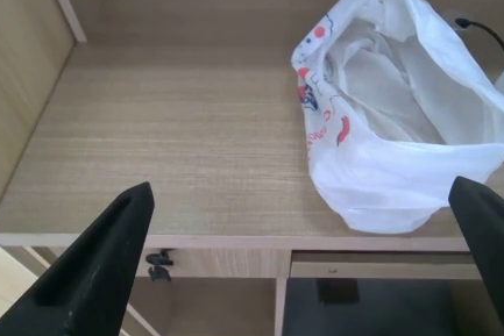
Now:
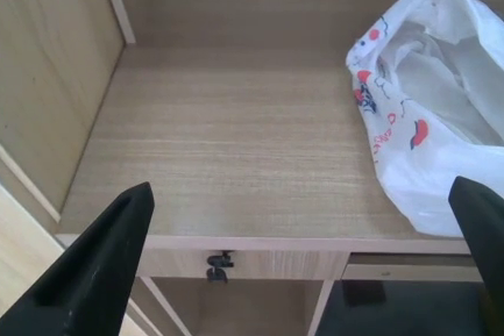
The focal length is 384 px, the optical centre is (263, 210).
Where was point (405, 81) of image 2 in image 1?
[353, 79]
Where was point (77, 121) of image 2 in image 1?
[16, 120]
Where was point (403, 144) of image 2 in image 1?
[332, 141]
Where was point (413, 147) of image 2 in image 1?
[339, 143]
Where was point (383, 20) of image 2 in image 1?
[328, 17]
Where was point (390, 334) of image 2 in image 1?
[363, 332]
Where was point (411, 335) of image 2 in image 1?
[383, 333]
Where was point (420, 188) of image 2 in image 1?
[346, 185]
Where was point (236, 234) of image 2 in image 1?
[169, 232]
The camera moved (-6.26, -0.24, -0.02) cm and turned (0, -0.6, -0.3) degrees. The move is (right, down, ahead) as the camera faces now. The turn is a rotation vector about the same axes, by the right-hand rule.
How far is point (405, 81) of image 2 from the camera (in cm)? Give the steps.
In image 1: (353, 79)
Lens distortion: small
Corrected for the turn = (353, 79) rotated by (0, 0.6, 0.3) degrees = (358, 79)
Shift in x = 358 - 405 = -47 px
Pixels from centre = 358 - 263 = 95 px
Depth = (focal length * move right - pixels from centre * move ahead) / shift = (384 * (-6.26) - 95 * (-0.02)) / (-47) = (-2403.84 - (-1.9)) / (-47) = -2401.94 / (-47) = 51.1 cm
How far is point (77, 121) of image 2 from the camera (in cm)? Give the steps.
In image 1: (16, 120)
Lens distortion: small
Corrected for the turn = (16, 120) rotated by (0, 0.6, 0.3) degrees = (22, 119)
Shift in x = 22 - 77 = -55 px
Pixels from centre = 22 - 263 = -241 px
Depth = (focal length * move right - pixels from centre * move ahead) / shift = (384 * (-6.26) - (-241) * (-0.02)) / (-55) = (-2403.84 - 4.82) / (-55) = -2408.66 / (-55) = 43.8 cm
